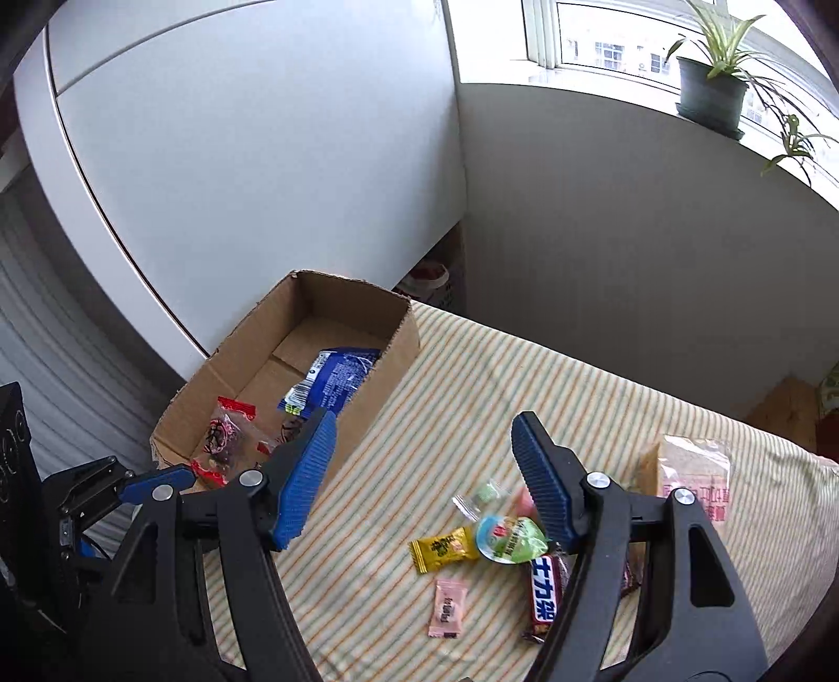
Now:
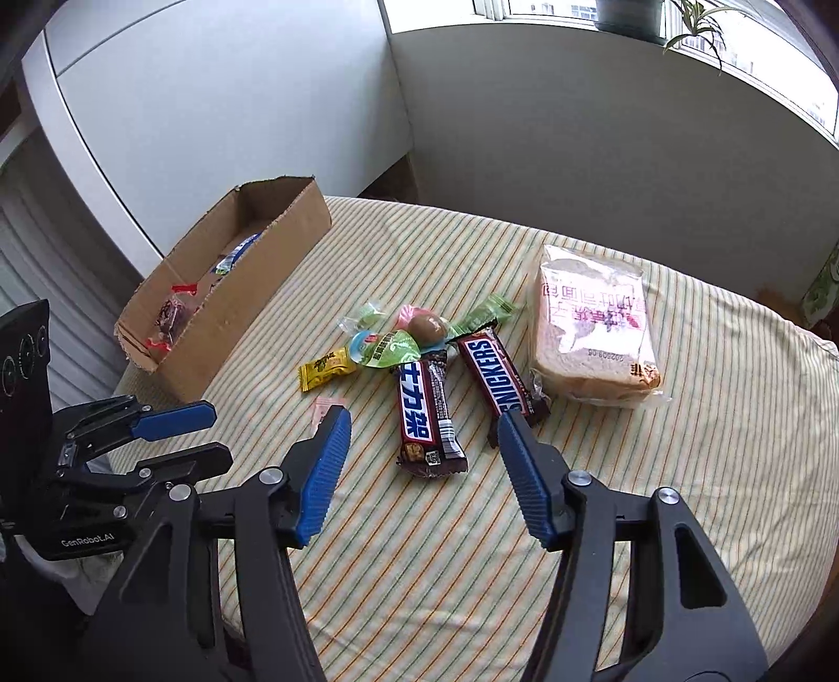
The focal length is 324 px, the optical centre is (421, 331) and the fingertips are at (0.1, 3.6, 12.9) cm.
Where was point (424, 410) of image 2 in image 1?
[553, 599]
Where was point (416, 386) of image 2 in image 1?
[546, 580]
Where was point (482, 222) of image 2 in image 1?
[591, 375]
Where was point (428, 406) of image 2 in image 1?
[556, 595]
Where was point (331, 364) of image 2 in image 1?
[453, 550]
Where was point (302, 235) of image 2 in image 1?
[395, 373]
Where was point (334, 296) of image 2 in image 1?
[440, 459]
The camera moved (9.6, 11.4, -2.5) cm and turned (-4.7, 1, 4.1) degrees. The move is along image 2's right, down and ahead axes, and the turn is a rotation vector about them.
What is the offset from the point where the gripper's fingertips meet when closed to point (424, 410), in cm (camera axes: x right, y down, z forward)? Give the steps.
Match in image 1: (553, 599)
Lens distortion: too large to triangulate
Estimated depth ≈ 18.8 cm
Right of the camera = (x − centre x) × depth / focal length = (424 − 421) × 18.8 / 324 = 0.2 cm
Down from the camera = (y − centre y) × depth / focal length = (410 − 331) × 18.8 / 324 = 4.6 cm
Offset = (right, down, depth) − fingertips = (0.2, 4.6, 18.8) − (0.1, 3.6, 12.9) = (0.1, 1.0, 5.9) cm
Between the fingers? no
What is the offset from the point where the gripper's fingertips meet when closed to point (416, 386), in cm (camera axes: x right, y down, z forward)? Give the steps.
Match in image 1: (546, 580)
Lens distortion: too large to triangulate
Estimated depth ≈ 19.8 cm
Right of the camera = (x − centre x) × depth / focal length = (416 − 421) × 19.8 / 324 = -0.3 cm
Down from the camera = (y − centre y) × depth / focal length = (386 − 331) × 19.8 / 324 = 3.4 cm
Offset = (right, down, depth) − fingertips = (-0.3, 3.4, 19.8) − (0.1, 3.6, 12.9) = (-0.4, -0.2, 6.9) cm
Between the fingers? no
